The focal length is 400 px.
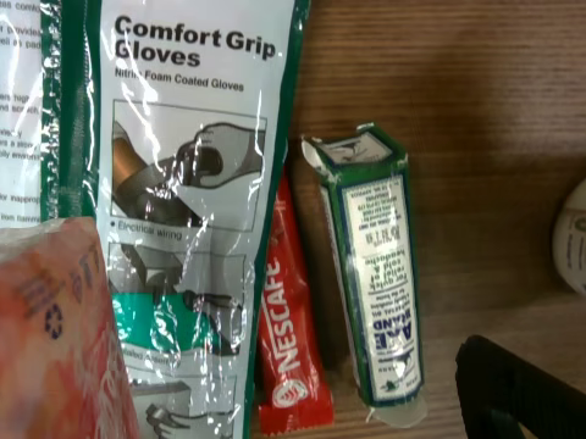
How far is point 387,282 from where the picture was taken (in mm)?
142

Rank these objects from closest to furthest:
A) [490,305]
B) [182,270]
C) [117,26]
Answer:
[117,26]
[182,270]
[490,305]

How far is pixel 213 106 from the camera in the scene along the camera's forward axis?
0.13m

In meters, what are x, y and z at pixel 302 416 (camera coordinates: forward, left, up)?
(0.168, -0.004, -0.083)

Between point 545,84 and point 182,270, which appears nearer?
point 182,270

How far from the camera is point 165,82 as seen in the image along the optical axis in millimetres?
122

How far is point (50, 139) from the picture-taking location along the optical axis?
0.404 feet

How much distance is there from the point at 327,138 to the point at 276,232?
0.04 m

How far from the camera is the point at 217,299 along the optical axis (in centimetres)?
14.4

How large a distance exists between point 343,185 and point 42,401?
102mm

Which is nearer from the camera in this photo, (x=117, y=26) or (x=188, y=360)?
(x=117, y=26)

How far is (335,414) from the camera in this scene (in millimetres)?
187

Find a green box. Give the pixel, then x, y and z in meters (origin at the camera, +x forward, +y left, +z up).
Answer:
(375,268), at (0.140, -0.028, -0.017)

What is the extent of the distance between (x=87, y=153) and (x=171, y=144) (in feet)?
0.09

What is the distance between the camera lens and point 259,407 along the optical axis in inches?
6.57

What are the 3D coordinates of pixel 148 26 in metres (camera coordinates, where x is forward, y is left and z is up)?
(0.118, 0.045, 0.060)

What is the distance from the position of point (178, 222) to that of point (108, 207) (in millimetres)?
25

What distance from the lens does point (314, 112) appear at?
6.05 inches

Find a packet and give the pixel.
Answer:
[187,183]
